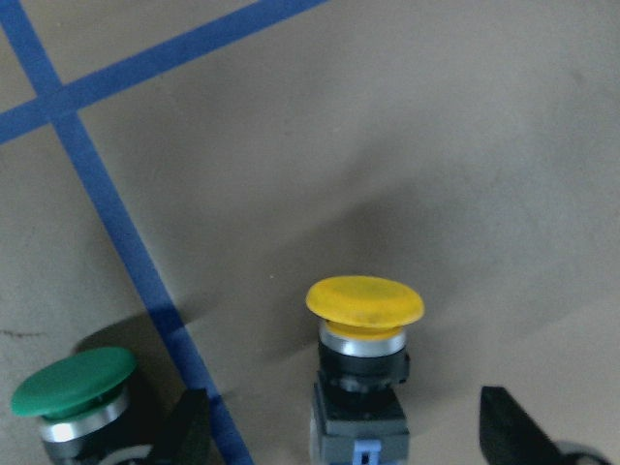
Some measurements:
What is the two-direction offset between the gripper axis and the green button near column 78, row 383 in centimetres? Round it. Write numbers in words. nine centimetres left; one centimetre up
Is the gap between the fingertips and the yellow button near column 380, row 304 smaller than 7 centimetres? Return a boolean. true
